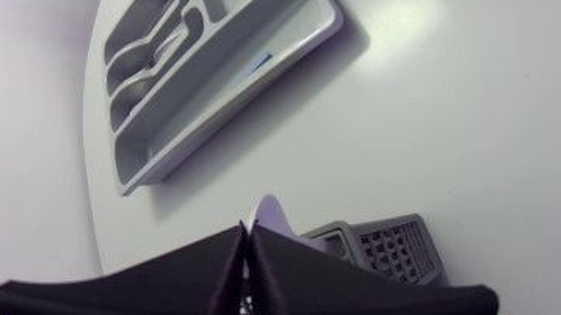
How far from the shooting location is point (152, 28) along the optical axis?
0.526 metres

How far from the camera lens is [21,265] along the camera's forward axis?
502mm

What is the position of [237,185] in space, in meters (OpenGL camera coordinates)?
(-0.046, -0.031, -0.379)

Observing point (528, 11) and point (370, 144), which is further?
point (370, 144)

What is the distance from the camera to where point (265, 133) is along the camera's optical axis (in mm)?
358

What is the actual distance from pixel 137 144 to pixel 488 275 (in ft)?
1.494

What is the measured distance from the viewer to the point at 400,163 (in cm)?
26.6

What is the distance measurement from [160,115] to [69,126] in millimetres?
436

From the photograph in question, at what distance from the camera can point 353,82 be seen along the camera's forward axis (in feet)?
0.973

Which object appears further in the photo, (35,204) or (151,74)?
(35,204)

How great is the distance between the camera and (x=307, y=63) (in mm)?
328

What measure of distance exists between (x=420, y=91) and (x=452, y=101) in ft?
0.088

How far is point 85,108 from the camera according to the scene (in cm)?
71.5

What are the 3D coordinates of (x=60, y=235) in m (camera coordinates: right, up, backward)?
(-0.432, -0.163, -0.596)

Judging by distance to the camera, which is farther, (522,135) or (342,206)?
(342,206)

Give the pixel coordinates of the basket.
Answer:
(394, 248)

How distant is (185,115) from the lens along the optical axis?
44.7 cm

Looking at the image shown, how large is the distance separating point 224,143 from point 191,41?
0.146 m
